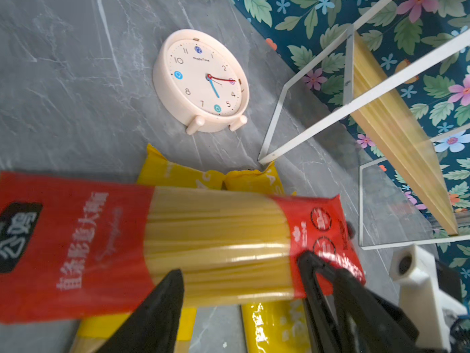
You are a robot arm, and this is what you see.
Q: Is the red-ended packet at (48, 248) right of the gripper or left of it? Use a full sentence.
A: Compared with the jaws, the red-ended packet at (48, 248) is off to the left.
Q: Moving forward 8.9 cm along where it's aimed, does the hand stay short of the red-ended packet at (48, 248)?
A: No
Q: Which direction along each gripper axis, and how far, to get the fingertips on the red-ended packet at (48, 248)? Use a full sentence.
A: The fingertips will meet the red-ended packet at (48, 248) after a gripper-frame move of 12.9 cm to the left, 2.2 cm down and 3.9 cm forward.
